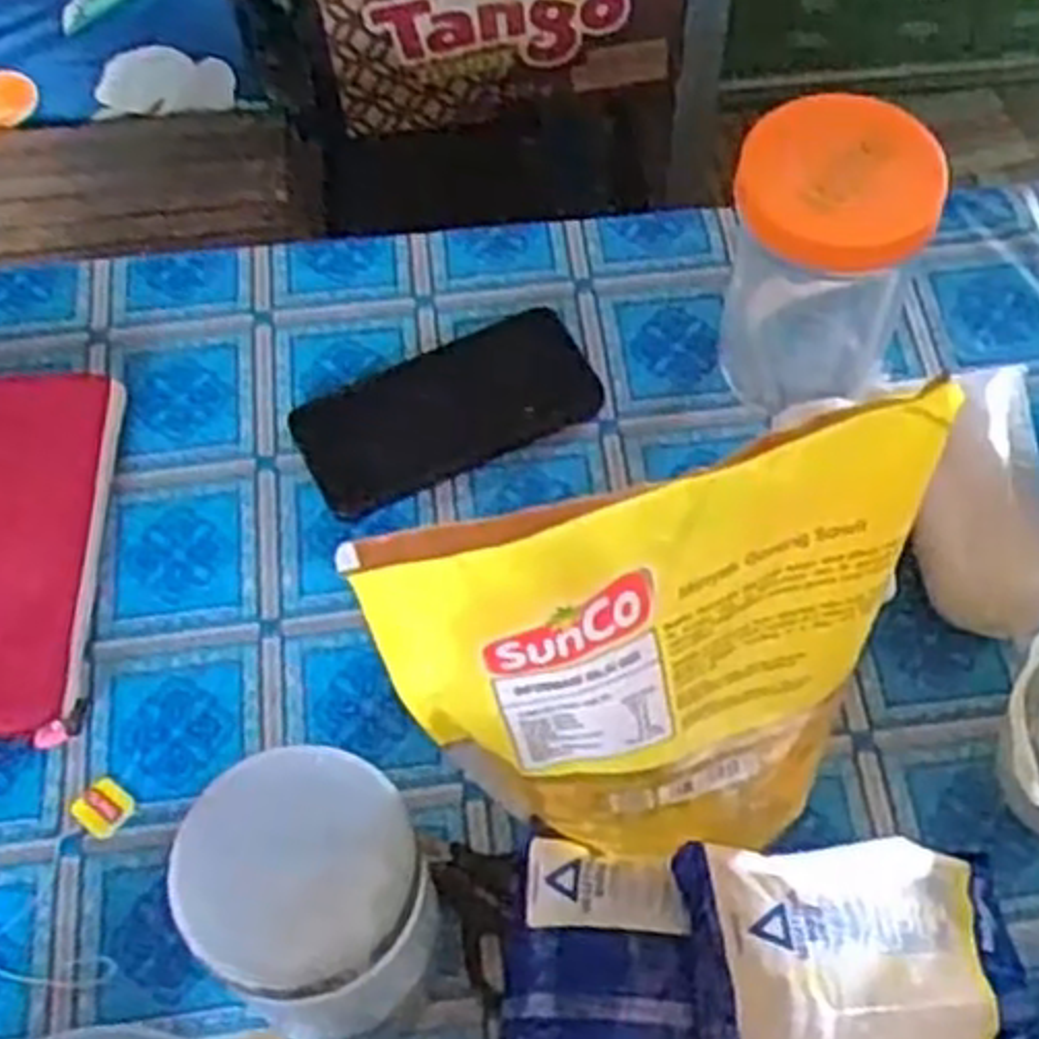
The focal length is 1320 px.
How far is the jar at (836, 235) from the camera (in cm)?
68.9
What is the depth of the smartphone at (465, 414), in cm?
74.6
